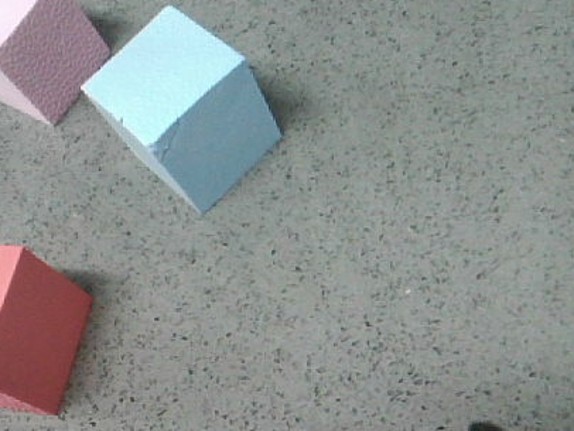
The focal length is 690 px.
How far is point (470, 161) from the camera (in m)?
0.327
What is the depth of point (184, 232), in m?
0.358
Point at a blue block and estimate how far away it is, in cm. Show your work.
Position in the image: (180, 95)
Edges: (129, 44), (251, 166)
Apparent size = √((251 - 129)² + (166 - 44)²) = 173 px
Real size ≈ 8.2 cm
Distance = focal length · real size / apparent size = 690 · 8.2 / 173 = 32.7 cm
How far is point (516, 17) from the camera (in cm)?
35.3
